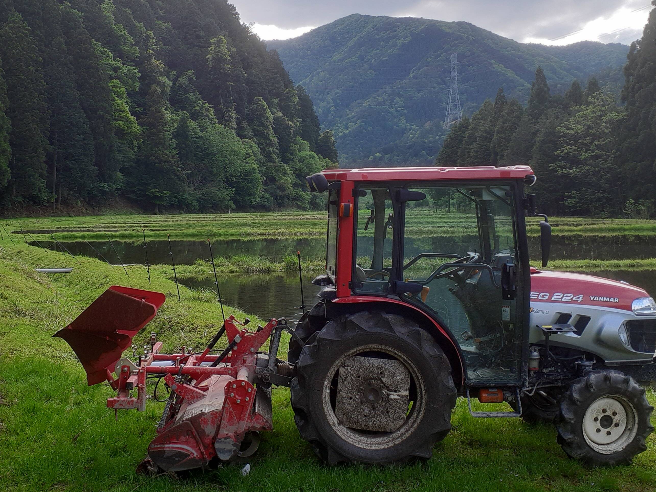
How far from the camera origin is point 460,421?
21.5ft

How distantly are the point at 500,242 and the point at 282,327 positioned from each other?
2.13m

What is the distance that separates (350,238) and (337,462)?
1.87 metres

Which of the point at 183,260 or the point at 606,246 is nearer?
the point at 183,260

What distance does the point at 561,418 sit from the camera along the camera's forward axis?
18.1 ft

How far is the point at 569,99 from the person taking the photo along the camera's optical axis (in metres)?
81.3

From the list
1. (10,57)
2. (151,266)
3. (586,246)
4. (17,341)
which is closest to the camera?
(17,341)

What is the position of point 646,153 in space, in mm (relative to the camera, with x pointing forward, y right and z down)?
(59681, 29879, -8859)

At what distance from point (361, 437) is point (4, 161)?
4598 cm

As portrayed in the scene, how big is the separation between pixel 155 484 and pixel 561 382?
3.67 metres

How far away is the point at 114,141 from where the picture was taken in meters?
61.2

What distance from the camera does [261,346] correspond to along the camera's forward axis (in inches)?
238

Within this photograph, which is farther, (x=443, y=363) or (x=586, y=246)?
(x=586, y=246)

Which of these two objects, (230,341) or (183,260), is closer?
(230,341)

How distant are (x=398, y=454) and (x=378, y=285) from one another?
1395 millimetres

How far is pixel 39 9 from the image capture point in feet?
196

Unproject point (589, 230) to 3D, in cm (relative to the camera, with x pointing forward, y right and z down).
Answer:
(4148, 1709, -112)

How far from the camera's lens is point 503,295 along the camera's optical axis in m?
5.34

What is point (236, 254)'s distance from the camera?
28.1 metres

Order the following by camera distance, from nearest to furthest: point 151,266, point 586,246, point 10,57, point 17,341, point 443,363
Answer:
point 443,363 → point 17,341 → point 151,266 → point 586,246 → point 10,57

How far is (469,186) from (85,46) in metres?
66.4

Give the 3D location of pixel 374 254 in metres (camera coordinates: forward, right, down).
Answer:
(5.42, 0.40, 0.07)

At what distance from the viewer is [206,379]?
5.47 meters
